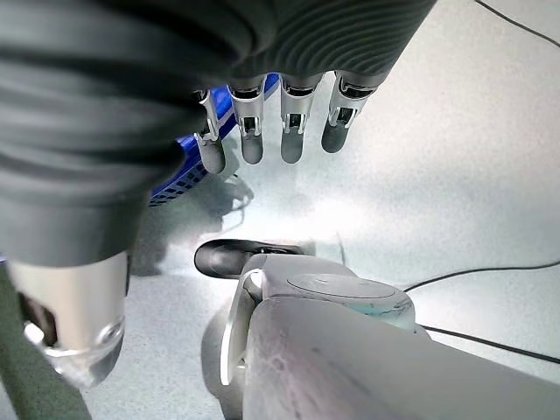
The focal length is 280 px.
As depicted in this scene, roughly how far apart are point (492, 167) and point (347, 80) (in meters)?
0.572

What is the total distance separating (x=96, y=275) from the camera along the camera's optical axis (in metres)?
0.058

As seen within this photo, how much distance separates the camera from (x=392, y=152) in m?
0.522

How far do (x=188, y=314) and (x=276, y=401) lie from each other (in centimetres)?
44.6

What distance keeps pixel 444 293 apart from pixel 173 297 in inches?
19.70

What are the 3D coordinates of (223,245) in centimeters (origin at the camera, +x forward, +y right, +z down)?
(48.3, -7.5, 3.9)

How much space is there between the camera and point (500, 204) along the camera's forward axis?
532 millimetres

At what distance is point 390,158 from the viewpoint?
0.522m

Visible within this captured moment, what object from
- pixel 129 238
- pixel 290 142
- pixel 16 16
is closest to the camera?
pixel 16 16

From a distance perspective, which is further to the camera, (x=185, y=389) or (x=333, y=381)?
(x=185, y=389)

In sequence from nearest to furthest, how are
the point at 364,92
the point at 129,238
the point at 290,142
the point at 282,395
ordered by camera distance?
the point at 129,238 → the point at 282,395 → the point at 364,92 → the point at 290,142

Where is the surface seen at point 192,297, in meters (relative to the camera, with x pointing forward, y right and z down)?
(0.502, -0.132, 0.135)

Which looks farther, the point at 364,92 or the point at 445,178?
the point at 445,178

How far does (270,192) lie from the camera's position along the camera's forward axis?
1.672 feet

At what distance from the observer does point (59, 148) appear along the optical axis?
0.042m

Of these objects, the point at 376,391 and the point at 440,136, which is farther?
the point at 440,136

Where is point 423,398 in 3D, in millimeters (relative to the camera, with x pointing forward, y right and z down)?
(66, 37, 42)

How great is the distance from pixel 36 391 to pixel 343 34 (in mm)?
675

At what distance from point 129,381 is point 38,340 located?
53.3 centimetres

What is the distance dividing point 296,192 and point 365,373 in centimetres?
44.7

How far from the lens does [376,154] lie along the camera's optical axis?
1.707 feet

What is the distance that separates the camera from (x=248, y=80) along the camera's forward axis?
0.124 meters

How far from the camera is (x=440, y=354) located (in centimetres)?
8.4
